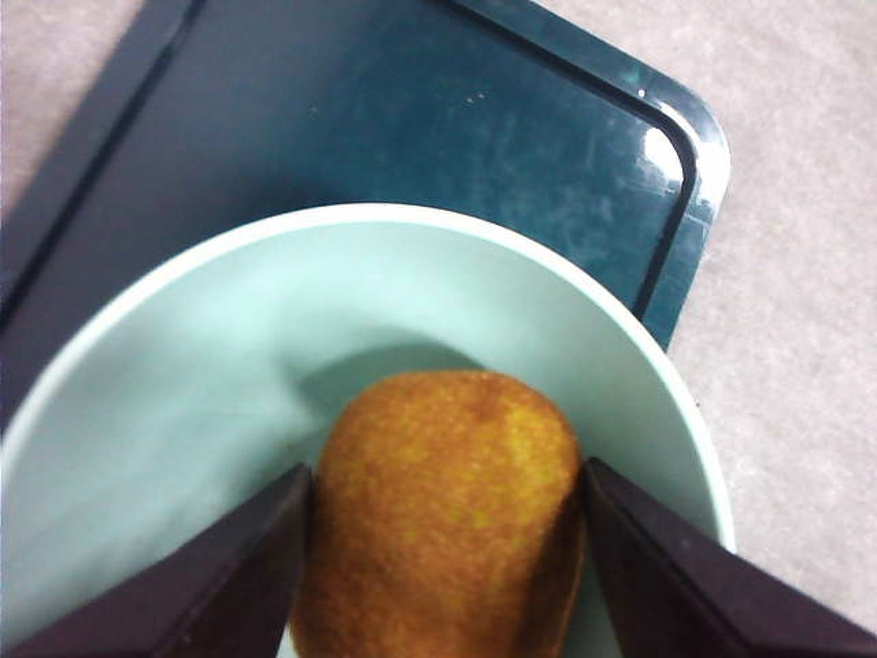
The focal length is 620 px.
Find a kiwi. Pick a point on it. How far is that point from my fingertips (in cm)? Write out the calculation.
Where the fingertips would meet: pixel (453, 479), depth ~ 12.3 cm
Kiwi: pixel (439, 516), depth ~ 10.2 cm
Forward = object depth - fingertip depth = 10.2 - 12.3 = -2.1 cm
Right of the fingertips ~ -0.3 cm
Down from the fingertips ~ 0.1 cm
Straight-line distance = sqrt(forward**2 + right**2 + down**2) = sqrt((-2.1)**2 + (-0.3)**2 + 0.1**2) = 2.1 cm
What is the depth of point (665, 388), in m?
0.11
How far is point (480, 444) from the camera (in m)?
0.11
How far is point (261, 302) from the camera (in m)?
0.12
